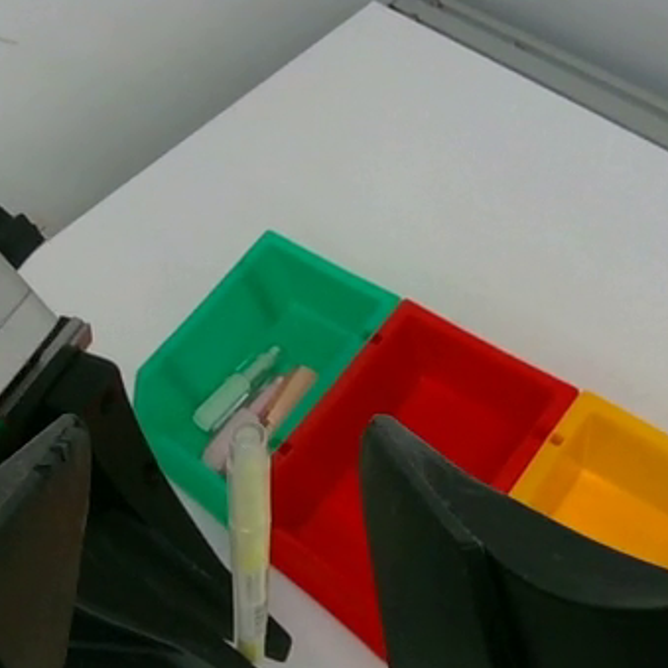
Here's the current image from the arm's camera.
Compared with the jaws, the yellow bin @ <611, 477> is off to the right.
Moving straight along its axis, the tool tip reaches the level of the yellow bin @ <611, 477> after 14.7 centimetres.
